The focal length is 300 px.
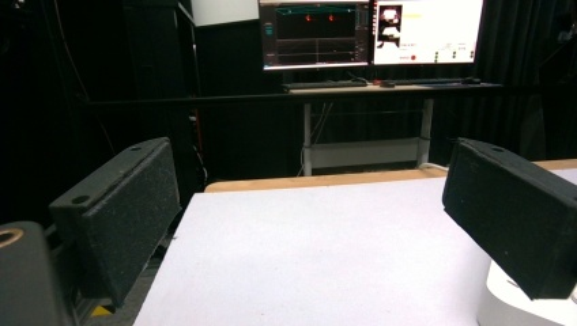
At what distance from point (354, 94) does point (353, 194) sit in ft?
2.89

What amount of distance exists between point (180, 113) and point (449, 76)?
2.06 metres

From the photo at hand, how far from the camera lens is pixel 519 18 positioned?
2439 millimetres

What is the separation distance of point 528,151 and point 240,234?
5.928ft

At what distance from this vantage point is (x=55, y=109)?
1085 millimetres

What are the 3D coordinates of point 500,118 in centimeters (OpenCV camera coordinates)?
(194.0, -41.0, 269.0)

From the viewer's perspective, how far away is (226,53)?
6.661 feet

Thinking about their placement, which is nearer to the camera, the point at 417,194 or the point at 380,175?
the point at 417,194

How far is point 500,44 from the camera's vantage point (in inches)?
97.58

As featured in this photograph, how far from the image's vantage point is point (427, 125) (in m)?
1.94

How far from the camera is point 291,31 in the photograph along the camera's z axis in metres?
1.67

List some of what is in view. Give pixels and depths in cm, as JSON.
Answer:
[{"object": "power strip", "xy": [517, 310], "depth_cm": 17.9}]

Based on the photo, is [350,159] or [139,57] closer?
[139,57]

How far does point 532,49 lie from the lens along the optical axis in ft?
8.22

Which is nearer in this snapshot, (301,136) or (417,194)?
(417,194)

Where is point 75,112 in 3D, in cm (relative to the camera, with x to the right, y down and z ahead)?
(-81.3, -19.6, 111.8)

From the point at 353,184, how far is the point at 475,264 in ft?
0.81

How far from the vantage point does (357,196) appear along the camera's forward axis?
0.43 meters
